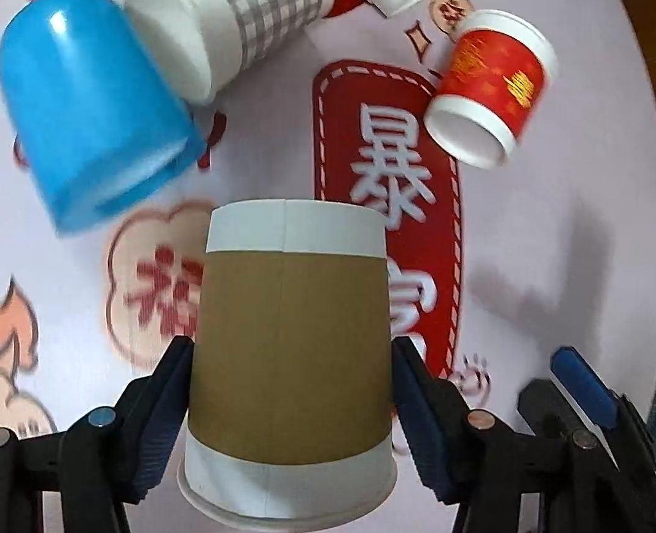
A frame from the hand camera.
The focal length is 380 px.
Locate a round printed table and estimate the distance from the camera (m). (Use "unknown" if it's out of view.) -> column 564, row 201, 0.275 m
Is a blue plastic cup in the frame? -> Yes.
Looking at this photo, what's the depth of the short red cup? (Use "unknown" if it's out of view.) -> Around 0.174 m.
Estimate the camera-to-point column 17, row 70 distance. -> Somewhere near 0.099 m.
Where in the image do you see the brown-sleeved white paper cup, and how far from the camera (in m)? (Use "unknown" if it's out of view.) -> column 288, row 342, 0.090 m
